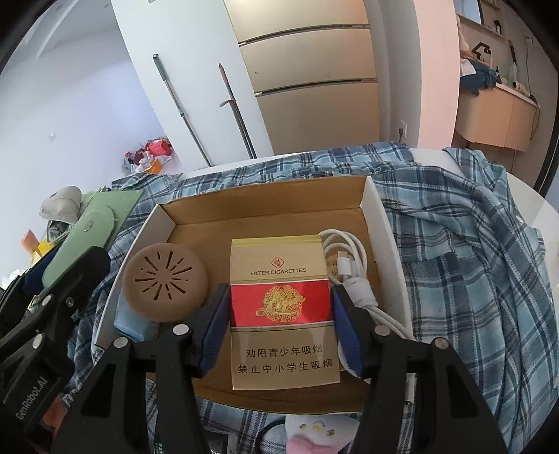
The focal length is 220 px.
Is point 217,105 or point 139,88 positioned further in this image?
point 139,88

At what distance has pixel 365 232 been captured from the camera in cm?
18.9

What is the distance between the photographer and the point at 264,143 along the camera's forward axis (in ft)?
4.853

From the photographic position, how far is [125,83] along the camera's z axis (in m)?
1.844

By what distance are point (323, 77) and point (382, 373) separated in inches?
36.30

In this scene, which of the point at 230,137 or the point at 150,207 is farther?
the point at 230,137

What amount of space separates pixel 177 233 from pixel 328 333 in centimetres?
21.7

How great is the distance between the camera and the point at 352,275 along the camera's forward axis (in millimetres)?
133

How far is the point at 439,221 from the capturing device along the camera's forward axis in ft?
0.538

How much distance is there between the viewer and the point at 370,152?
0.272 metres

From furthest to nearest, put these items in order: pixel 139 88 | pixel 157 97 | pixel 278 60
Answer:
pixel 139 88, pixel 157 97, pixel 278 60

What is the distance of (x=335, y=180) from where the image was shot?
0.623 feet

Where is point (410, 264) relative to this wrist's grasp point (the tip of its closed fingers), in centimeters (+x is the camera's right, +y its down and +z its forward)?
(11.2, -1.0, 2.9)

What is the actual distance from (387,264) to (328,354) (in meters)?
0.077

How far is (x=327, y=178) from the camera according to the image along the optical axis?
0.191m

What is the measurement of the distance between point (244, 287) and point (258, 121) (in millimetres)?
1478

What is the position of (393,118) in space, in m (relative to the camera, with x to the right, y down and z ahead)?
(0.767, -0.768, 1.135)

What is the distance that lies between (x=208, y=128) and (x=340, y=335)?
164.8 cm

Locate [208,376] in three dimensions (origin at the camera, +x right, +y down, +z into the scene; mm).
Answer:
(-54, 109, 131)

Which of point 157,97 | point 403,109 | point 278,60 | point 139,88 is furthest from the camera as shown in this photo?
point 139,88

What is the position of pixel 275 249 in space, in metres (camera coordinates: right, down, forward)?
(-0.002, 0.009, 0.123)

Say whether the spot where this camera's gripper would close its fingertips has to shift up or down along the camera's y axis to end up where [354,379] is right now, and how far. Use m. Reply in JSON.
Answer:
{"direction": "down", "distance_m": 0.060}

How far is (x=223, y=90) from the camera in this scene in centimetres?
117.2

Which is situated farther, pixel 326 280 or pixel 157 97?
pixel 157 97

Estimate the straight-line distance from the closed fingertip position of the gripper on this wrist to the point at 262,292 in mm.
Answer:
22

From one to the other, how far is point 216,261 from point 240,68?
1.371 metres

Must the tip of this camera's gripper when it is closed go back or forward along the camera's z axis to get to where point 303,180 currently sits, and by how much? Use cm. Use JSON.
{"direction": "forward", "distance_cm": 6.7}
